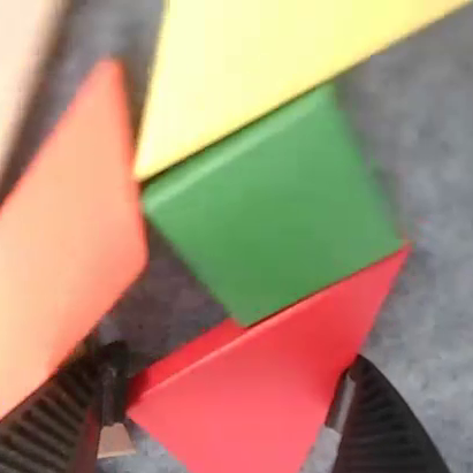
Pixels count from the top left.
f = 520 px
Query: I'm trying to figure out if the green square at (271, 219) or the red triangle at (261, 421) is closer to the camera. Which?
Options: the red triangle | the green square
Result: the green square
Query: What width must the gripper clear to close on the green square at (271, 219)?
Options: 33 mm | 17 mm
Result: 33 mm
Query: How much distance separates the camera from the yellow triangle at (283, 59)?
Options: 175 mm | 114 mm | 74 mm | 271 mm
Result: 74 mm
